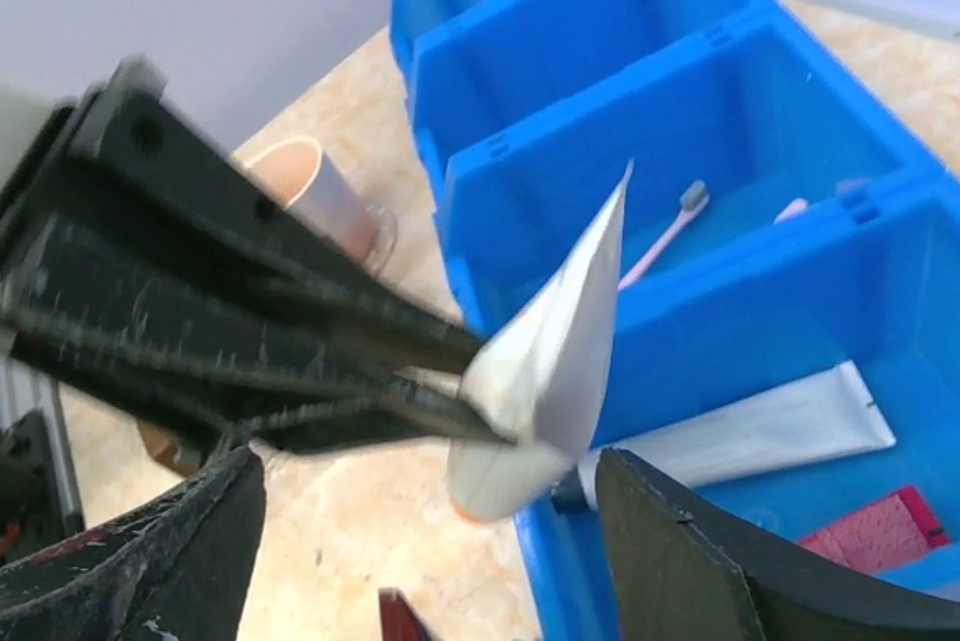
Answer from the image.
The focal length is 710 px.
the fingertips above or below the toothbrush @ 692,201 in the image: below
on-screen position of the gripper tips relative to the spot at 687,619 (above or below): above
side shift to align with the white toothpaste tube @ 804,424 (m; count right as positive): +0.182
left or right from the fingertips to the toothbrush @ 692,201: right
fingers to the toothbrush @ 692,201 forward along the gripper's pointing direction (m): 0.290
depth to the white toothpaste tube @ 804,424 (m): 0.358
